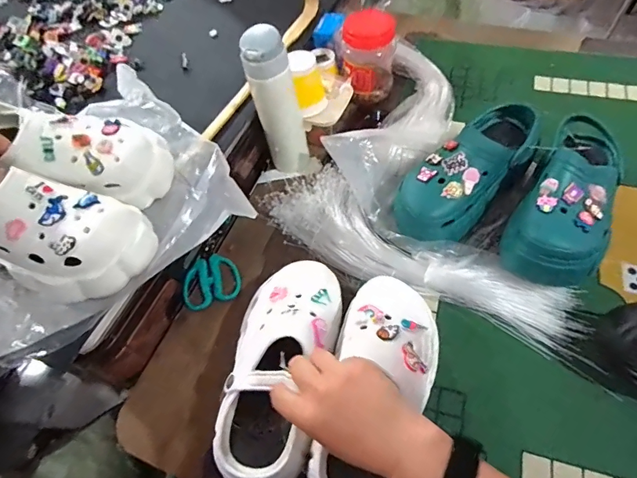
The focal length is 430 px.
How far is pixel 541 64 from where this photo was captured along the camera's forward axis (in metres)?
0.808

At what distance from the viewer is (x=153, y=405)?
52.6 centimetres

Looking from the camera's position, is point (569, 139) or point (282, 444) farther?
point (569, 139)

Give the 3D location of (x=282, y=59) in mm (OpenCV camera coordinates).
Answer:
(-48, -240, 568)

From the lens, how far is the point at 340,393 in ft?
1.125

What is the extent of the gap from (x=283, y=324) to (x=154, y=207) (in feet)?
0.788

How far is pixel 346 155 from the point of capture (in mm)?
643

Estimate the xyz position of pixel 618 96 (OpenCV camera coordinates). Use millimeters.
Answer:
(533, -253, 757)

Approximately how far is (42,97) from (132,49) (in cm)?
17.8

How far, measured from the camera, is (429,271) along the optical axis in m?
0.559

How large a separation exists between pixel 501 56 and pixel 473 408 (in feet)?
2.209

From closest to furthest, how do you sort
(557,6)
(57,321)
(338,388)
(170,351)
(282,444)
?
(338,388) < (282,444) < (57,321) < (170,351) < (557,6)

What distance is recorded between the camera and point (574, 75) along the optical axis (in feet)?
2.567

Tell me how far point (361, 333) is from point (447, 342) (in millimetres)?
153

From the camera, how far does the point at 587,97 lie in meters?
0.763

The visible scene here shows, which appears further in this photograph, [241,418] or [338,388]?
[241,418]

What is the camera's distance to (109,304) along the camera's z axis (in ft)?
1.602

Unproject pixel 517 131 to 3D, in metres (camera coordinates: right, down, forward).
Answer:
(0.305, -0.165, 0.652)

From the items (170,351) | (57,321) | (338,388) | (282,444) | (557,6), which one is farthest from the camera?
(557,6)

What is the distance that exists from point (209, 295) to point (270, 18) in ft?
1.992

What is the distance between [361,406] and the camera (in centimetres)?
33.7

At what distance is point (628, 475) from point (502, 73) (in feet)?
2.202

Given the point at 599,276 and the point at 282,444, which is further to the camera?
the point at 599,276
